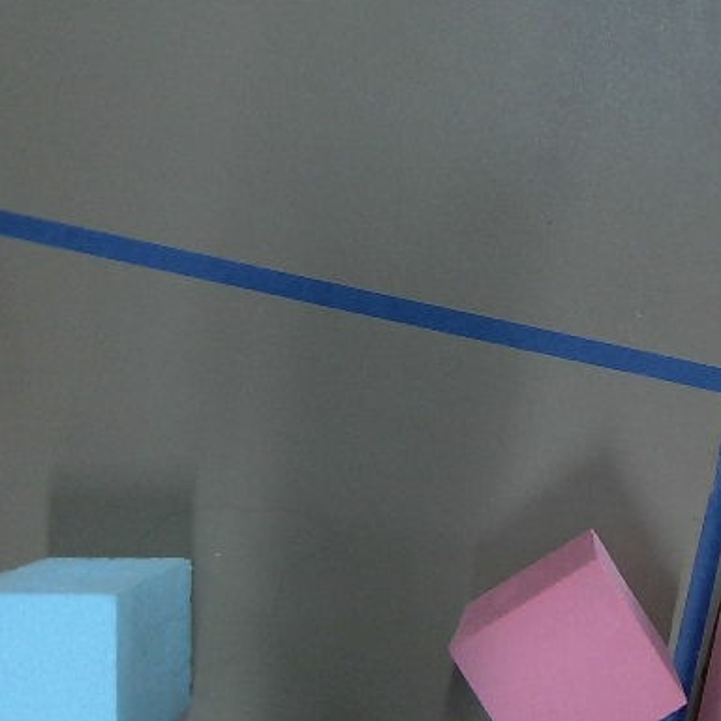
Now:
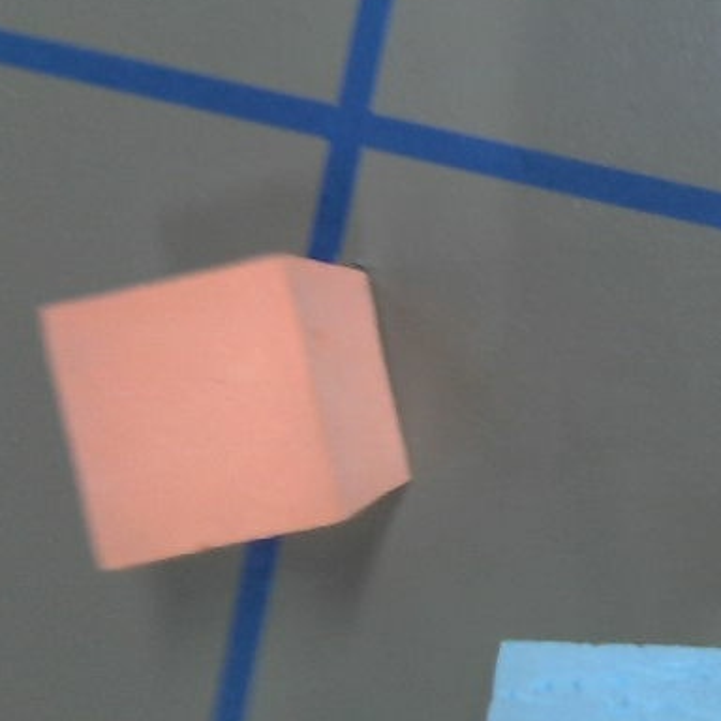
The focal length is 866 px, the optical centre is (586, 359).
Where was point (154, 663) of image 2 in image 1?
out of view
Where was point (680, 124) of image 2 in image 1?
[22, 174]
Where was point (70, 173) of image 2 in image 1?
out of view
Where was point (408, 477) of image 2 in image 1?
out of view
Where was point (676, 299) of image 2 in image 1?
[21, 293]
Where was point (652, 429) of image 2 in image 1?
[6, 384]
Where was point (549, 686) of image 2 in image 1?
out of view
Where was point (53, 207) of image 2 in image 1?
out of view
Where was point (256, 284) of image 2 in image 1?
out of view
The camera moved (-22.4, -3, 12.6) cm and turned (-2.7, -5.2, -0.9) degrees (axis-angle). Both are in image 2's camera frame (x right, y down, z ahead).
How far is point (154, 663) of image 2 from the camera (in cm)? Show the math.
Match in image 1: out of view, so can't triangulate
Depth by eye ~ 26.4 cm
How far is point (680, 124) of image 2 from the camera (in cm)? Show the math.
Match in image 1: (22, 174)
Lens distortion: small
With the camera's turn undone = (22, 174) rotated by (2.7, 5.2, 0.9) degrees = (126, 134)
Disparity in x = 126 - 680 = -554 px
Pixels from centre = 126 - 586 = -460 px
Depth = (focal length * move right - pixels from centre * move ahead) / disparity = (866 * (-22.4) - (-460) * 12.6) / (-554) = (-19398.4 - (-5796)) / (-554) = -13602.4 / (-554) = 24.6 cm
